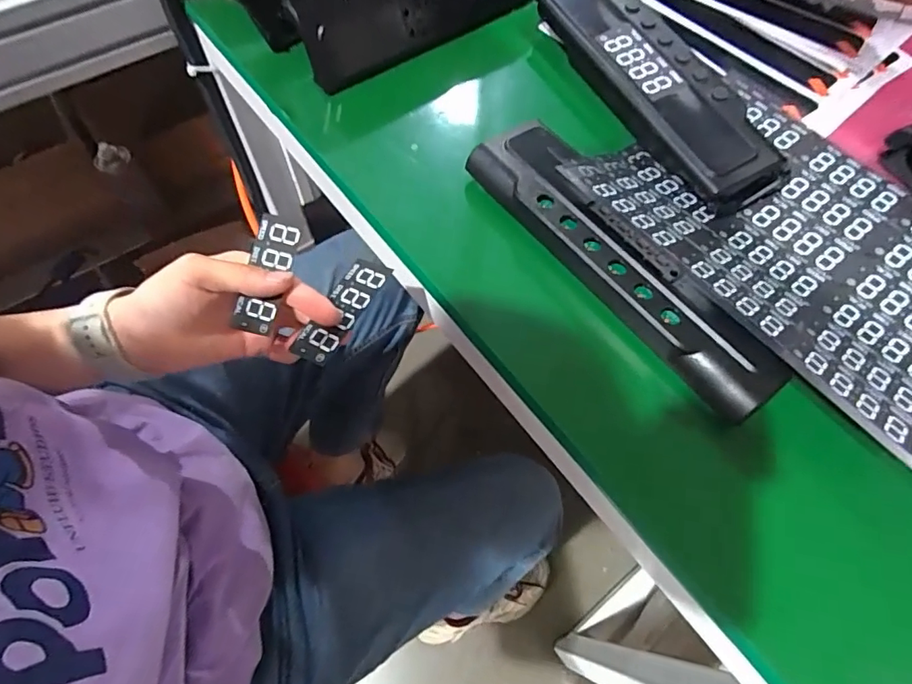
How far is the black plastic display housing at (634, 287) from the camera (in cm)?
33.5
